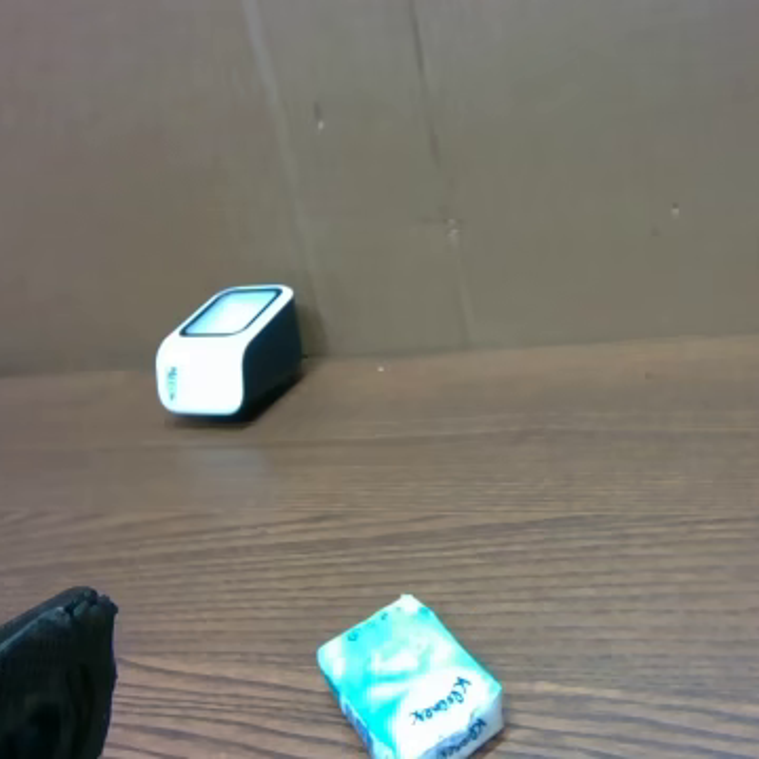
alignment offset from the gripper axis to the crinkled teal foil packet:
0.021 metres to the left, 0.158 metres down
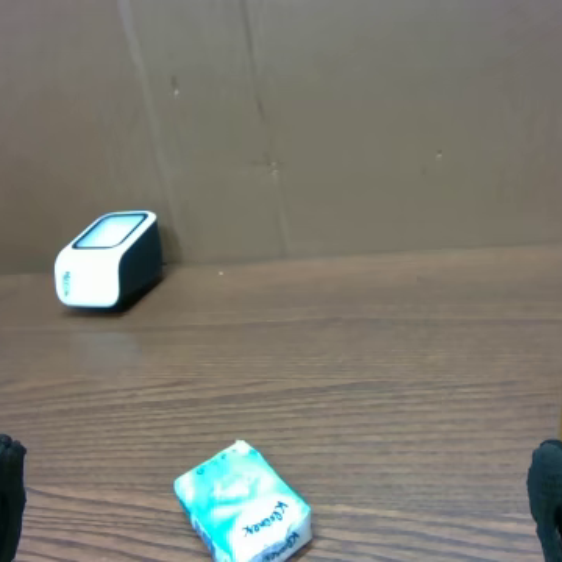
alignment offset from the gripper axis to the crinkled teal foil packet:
0.022 metres to the left, 0.158 metres down
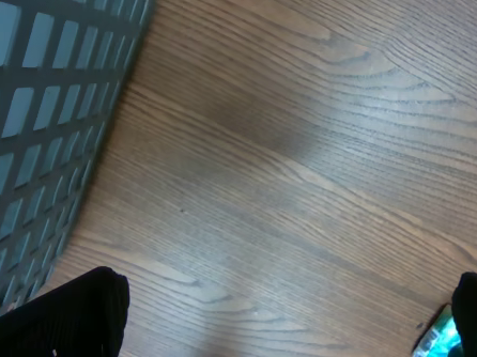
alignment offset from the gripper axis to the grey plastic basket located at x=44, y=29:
0.113 metres to the left, 0.059 metres up
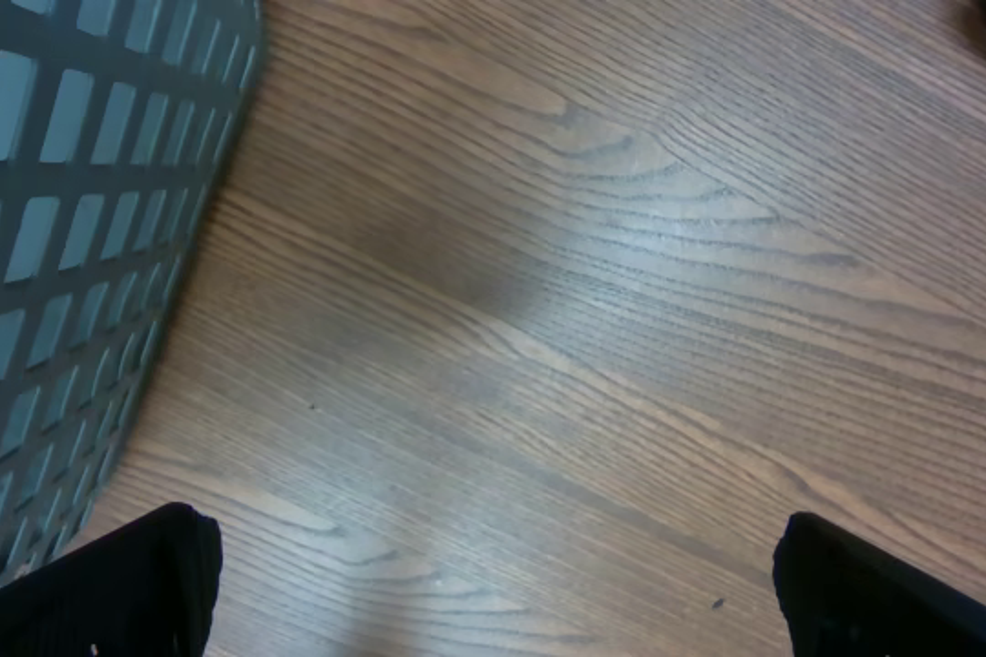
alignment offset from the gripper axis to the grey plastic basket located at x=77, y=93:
0.113 metres to the left, 0.060 metres up
